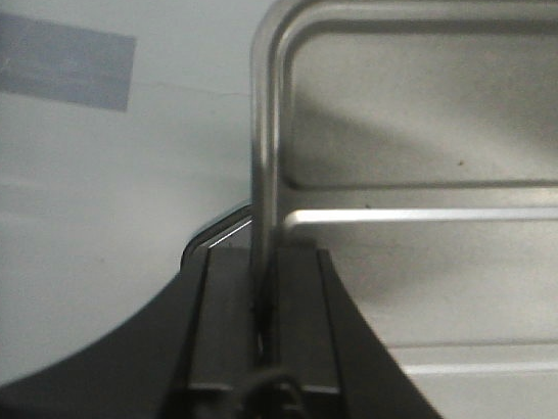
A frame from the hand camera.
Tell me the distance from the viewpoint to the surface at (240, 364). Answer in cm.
About 8.2 centimeters.

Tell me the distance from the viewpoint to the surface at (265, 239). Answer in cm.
About 11.8 centimeters.

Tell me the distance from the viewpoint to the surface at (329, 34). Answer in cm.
About 14.1 centimeters.

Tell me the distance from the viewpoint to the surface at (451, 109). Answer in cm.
About 15.8 centimeters.

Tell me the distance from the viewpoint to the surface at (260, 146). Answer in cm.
About 12.4 centimeters.

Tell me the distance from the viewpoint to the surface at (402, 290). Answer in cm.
About 17.0 centimeters.

